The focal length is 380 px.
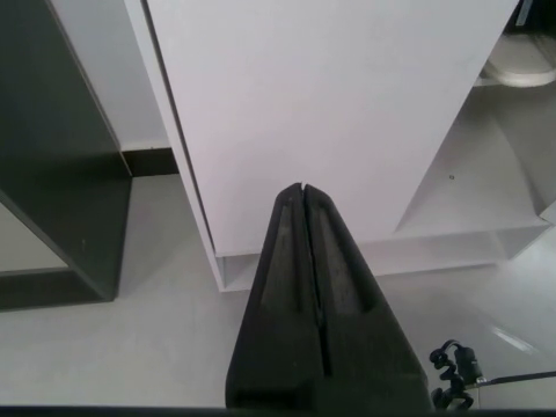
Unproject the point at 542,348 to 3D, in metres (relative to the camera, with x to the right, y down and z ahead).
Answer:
(0.401, 0.212, 0.573)

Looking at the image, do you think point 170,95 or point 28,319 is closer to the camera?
point 170,95

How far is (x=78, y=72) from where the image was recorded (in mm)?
534

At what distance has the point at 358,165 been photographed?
14.93 inches

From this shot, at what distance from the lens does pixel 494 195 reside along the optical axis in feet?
1.799

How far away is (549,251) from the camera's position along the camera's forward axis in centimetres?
65.3

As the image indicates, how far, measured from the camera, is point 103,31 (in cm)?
50.8

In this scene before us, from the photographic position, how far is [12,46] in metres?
0.385

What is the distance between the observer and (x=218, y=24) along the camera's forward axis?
0.245 meters

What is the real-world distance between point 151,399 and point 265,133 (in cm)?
42.1

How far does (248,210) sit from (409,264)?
323 millimetres

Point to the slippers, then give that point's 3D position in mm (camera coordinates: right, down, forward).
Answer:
[529,67], at (243, -136, 368)

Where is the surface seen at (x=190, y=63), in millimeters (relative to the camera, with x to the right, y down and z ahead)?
(-62, -102, 266)

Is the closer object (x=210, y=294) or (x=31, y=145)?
(x=31, y=145)

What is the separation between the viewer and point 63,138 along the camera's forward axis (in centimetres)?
47.5

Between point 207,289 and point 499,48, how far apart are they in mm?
503

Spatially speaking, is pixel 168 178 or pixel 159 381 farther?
pixel 168 178

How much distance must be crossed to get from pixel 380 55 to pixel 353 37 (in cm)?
2.7
